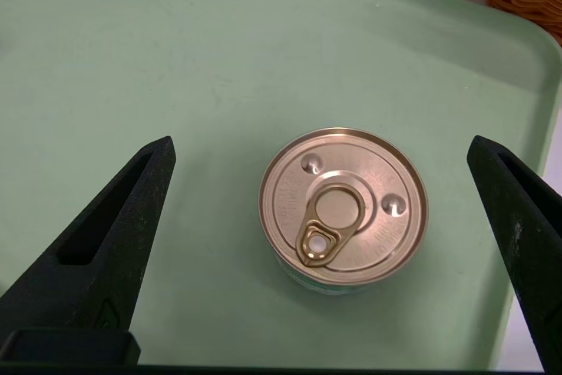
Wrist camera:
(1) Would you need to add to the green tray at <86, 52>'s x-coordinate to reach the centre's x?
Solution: Yes
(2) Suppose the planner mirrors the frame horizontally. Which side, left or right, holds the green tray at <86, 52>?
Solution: Right
